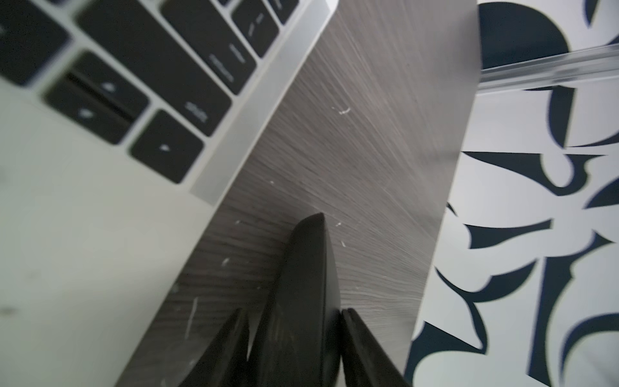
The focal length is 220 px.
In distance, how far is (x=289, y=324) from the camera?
7.2 cm

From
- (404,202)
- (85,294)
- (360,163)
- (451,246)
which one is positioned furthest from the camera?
(451,246)

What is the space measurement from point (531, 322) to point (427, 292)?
0.484 ft

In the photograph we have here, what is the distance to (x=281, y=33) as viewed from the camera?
0.308 feet

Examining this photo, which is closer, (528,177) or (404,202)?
(404,202)

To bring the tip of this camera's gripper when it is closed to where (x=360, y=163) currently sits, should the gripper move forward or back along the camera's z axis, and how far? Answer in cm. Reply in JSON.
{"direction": "forward", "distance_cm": 7.0}

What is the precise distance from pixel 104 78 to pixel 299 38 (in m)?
0.078

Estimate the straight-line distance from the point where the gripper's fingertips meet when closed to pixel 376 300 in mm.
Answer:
166

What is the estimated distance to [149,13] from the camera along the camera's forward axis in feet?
0.204

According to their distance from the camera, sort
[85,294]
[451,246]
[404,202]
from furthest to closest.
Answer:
[451,246]
[404,202]
[85,294]

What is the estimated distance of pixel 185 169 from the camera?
0.075 m

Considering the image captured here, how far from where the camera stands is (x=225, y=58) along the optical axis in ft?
0.258

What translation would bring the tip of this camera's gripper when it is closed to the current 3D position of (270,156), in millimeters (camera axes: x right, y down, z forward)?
(-14, -68, 10)

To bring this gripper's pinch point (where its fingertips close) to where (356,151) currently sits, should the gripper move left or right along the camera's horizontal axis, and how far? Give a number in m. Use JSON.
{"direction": "right", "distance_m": 0.042}

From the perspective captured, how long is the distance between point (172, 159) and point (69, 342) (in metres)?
0.056

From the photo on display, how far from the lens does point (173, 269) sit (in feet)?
0.255

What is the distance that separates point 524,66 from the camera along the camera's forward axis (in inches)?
16.83

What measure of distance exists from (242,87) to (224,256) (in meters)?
0.067

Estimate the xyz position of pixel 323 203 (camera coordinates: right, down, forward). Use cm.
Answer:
(1.6, 0.5, 14.1)

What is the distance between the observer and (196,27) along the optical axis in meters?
0.071

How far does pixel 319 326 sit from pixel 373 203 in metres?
0.137

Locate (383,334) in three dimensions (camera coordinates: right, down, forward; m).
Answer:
(0.103, 0.156, 0.260)

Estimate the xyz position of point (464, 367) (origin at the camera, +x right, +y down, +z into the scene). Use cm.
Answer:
(29.4, 28.4, 38.1)

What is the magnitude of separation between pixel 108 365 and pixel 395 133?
228mm

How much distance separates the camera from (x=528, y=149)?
41.5 cm

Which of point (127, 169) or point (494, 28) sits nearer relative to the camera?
point (127, 169)

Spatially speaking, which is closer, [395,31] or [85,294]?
[85,294]
